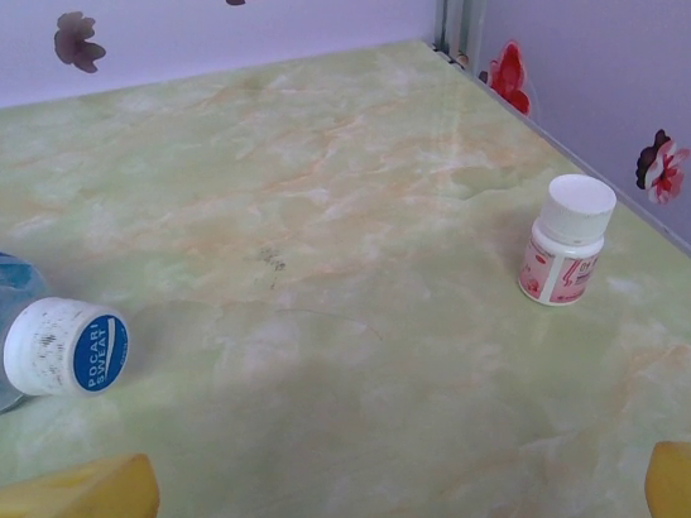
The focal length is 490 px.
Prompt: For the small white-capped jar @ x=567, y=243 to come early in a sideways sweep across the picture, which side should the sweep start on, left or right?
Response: right

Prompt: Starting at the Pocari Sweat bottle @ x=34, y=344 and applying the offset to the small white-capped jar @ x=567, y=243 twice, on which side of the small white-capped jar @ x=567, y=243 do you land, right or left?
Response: right

